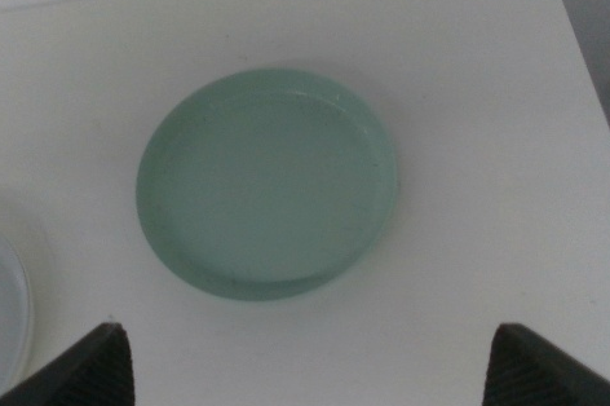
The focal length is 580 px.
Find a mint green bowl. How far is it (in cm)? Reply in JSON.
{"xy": [266, 186], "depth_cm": 42.7}
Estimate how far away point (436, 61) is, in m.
0.462
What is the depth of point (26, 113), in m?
0.493
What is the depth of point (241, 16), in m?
0.511
